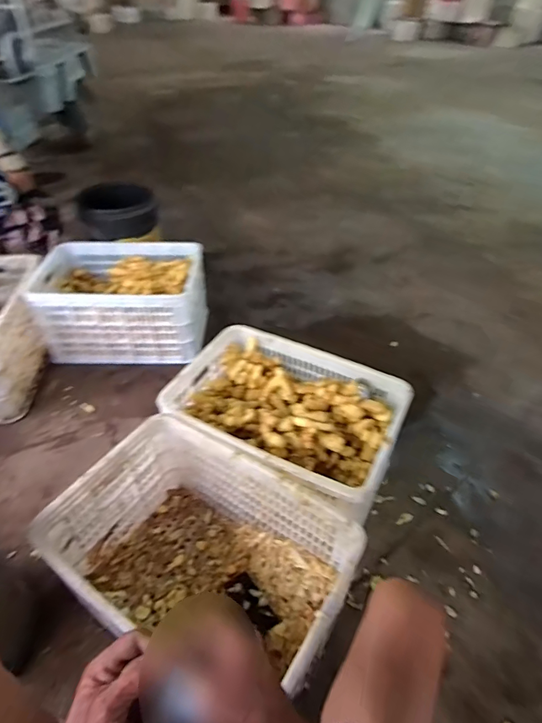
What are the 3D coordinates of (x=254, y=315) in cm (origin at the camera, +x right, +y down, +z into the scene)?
(-6.9, -18.6, 176.2)

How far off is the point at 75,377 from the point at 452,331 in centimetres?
135.5

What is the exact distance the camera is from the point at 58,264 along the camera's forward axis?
1544 millimetres

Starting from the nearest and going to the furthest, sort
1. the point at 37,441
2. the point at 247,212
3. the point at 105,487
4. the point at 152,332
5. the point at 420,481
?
1. the point at 105,487
2. the point at 420,481
3. the point at 37,441
4. the point at 152,332
5. the point at 247,212

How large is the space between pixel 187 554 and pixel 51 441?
571mm

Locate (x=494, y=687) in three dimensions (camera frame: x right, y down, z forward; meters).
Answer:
(0.440, 0.642, 0.849)

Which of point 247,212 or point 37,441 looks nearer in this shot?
point 37,441

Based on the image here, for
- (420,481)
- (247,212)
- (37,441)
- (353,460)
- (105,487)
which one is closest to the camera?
(105,487)

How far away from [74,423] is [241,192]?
5.928 ft

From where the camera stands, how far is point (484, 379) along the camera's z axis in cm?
142.1

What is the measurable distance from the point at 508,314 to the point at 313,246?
967 mm

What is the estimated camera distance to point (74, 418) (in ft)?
4.42

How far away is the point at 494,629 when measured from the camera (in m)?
0.90

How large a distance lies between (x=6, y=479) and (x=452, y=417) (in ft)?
4.40

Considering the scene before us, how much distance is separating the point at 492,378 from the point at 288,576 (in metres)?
0.93

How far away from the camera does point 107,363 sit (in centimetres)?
155.1

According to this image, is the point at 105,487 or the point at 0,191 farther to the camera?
the point at 0,191

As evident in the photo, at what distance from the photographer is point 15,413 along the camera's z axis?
1341mm

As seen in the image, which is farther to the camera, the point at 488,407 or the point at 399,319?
the point at 399,319

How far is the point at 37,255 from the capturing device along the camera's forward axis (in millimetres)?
1551

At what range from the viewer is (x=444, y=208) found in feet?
8.47

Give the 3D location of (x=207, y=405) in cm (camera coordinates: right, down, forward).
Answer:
(-15.9, 11.0, 108.4)

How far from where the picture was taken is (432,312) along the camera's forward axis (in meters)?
1.71
